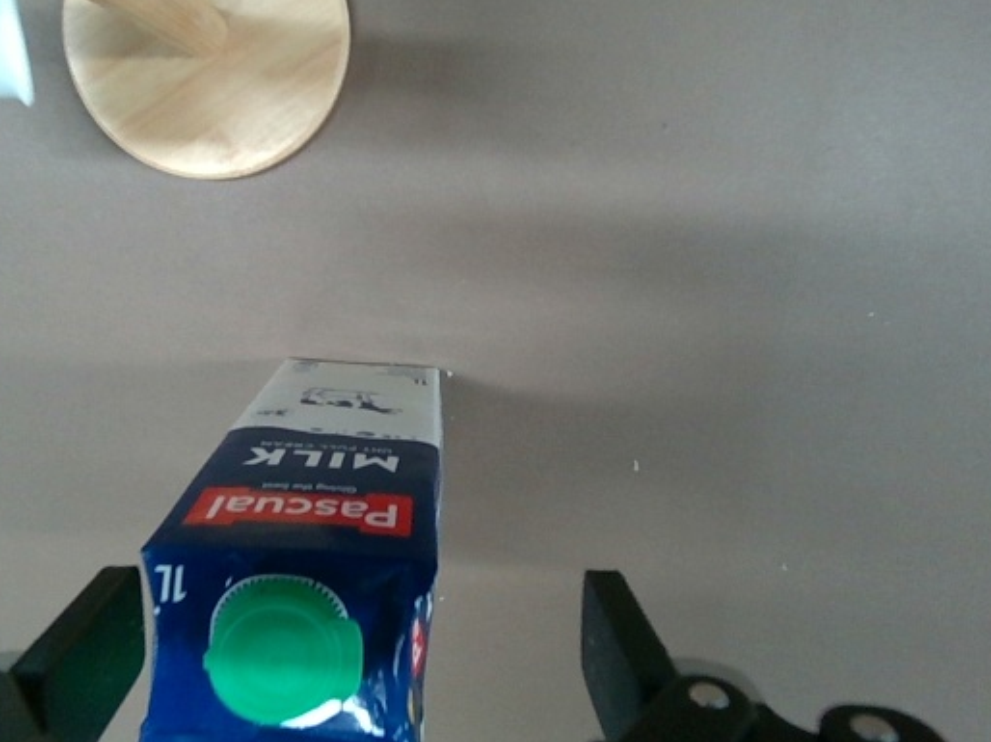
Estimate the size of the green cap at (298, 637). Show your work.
Real span ≈ 3.4 cm
Edge pixels: (209, 673), (349, 618)
Apparent span = √((349 - 209)² + (673 - 618)²) = 150 px
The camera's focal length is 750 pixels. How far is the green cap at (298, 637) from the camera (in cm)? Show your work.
Depth = focal length · real span / apparent span = 750 · 3.4 / 150 = 17.0 cm
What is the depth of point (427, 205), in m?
0.34
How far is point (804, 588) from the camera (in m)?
0.38
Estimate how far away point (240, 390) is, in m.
0.36
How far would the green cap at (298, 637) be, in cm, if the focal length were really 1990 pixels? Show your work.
Depth = focal length · real span / apparent span = 1990 · 3.4 / 150 = 45.1 cm
